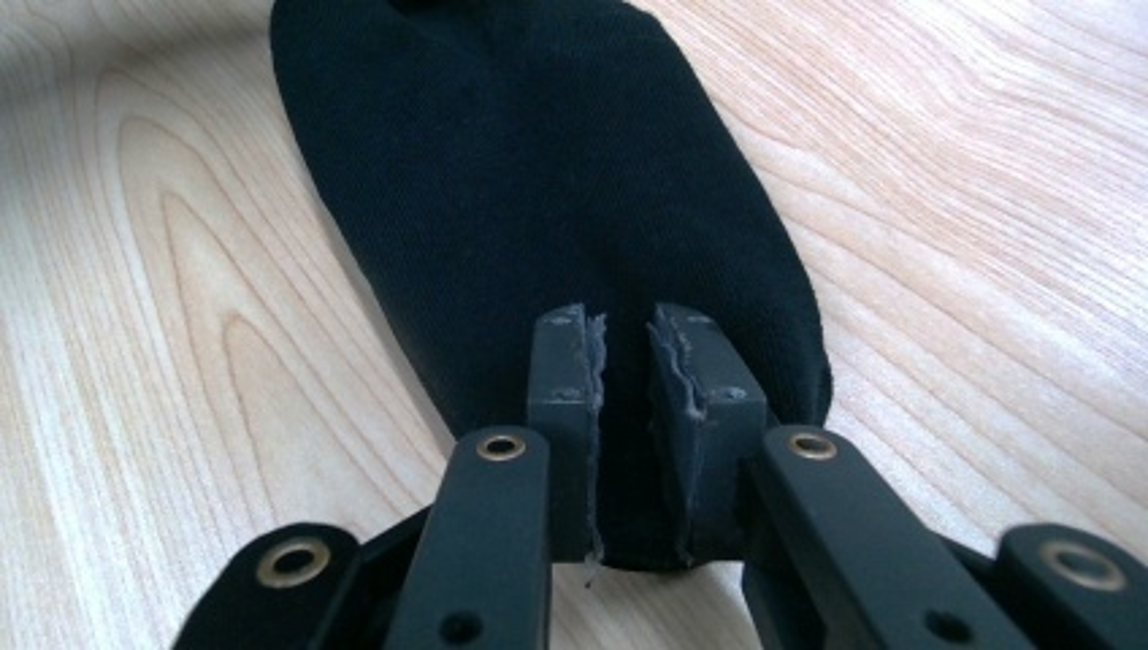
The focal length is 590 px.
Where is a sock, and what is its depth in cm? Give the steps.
Pixel: (542, 174)
Opposite edges: (394, 332), (731, 142)
Apparent size = sqrt((731 - 394)^2 + (332 - 142)^2) = 387 px
Actual size: about 7.9 cm
Distance from the camera = focal length * actual size / apparent size = 590 * 7.9 / 387 = 12.0 cm
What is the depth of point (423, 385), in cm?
11.1
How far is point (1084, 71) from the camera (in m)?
0.14
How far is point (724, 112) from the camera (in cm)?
14.7
